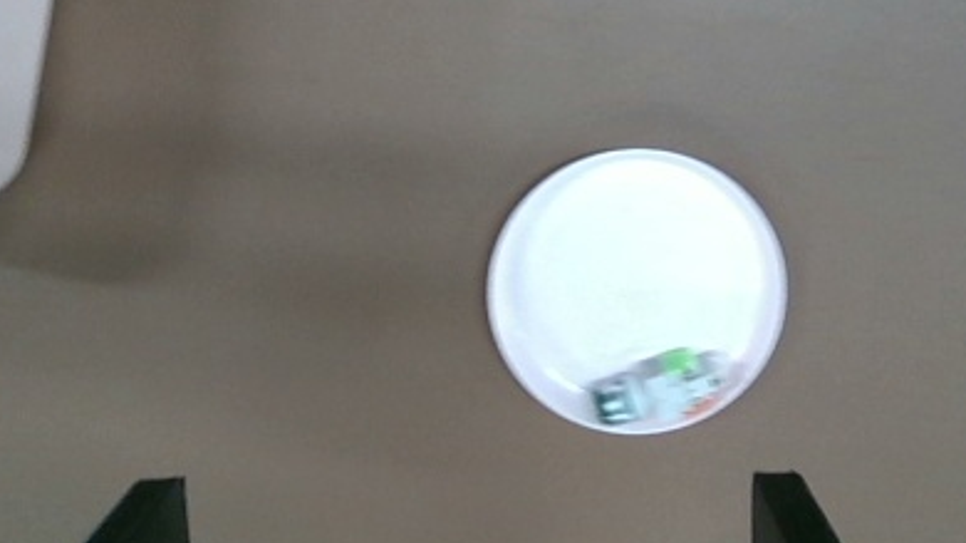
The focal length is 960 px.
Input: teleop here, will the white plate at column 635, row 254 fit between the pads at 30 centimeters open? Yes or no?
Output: yes
